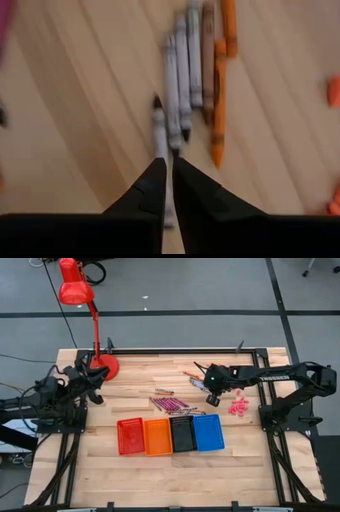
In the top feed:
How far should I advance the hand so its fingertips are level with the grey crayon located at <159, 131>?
~2.2 inches.
